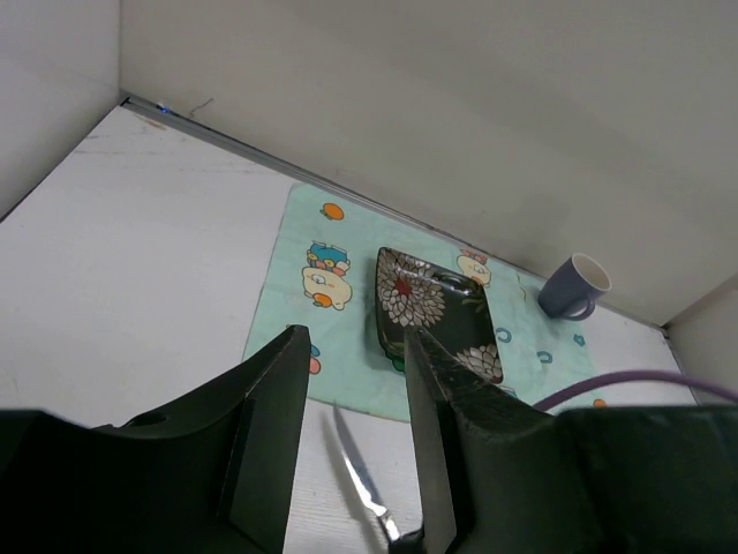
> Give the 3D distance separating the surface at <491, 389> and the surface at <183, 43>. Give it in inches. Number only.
27
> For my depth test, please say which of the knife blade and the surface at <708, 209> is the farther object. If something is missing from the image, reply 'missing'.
surface at <708, 209>
